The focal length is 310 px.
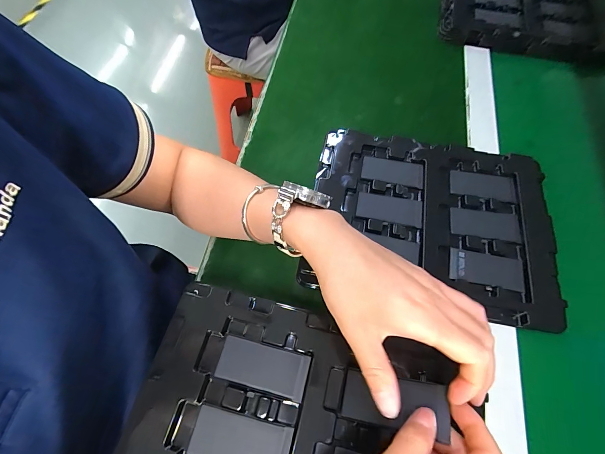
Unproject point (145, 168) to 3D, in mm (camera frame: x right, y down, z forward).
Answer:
(-147, -55, 289)

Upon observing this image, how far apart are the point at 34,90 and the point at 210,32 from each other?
708 millimetres

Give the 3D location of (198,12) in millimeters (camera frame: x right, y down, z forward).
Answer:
(-251, -519, 749)

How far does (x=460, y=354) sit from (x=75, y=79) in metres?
0.34

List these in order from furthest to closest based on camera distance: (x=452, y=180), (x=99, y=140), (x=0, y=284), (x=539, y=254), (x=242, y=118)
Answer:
(x=242, y=118)
(x=452, y=180)
(x=539, y=254)
(x=99, y=140)
(x=0, y=284)

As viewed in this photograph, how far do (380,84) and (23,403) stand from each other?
50.6cm

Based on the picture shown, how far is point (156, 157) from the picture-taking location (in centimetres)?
31.9

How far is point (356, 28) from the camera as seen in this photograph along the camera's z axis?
0.50 meters

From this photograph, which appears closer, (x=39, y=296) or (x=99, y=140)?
(x=39, y=296)

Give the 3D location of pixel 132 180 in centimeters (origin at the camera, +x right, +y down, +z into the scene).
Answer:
(-15.4, -4.2, 28.1)

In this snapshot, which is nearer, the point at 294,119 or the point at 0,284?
the point at 0,284

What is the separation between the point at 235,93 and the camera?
0.95m

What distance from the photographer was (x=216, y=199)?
306 millimetres

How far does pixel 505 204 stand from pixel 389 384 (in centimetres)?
28.2

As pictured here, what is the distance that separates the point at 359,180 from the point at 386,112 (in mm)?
130

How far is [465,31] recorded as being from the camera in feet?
1.66

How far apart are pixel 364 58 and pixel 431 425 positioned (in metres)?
0.47

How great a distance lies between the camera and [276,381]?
10.32 inches

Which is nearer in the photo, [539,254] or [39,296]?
[39,296]

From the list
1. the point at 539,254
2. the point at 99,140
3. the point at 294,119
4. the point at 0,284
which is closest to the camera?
the point at 0,284

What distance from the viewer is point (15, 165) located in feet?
0.58

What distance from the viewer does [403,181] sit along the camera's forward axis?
386 mm

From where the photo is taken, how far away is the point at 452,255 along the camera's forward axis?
1.135ft
